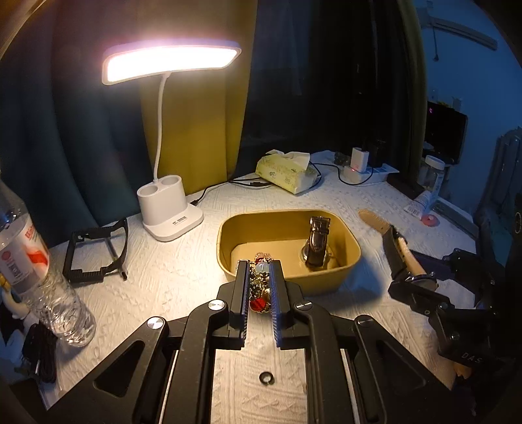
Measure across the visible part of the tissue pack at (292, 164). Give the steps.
Physical size ≈ 9.1 cm
Edges: (280, 188), (299, 152)
Size in the image = √((299 − 280)² + (188 − 152)²) = 41 px
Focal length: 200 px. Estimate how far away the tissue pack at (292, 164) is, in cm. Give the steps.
Distance = focal length × physical size ÷ size in the image = 200 × 9.1 ÷ 41 = 44.4 cm
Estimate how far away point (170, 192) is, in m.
0.328
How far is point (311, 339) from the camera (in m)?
0.060
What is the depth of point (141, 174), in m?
0.363
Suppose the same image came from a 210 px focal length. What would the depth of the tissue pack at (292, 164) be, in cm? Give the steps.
Distance = focal length × physical size ÷ size in the image = 210 × 9.1 ÷ 41 = 46.6 cm
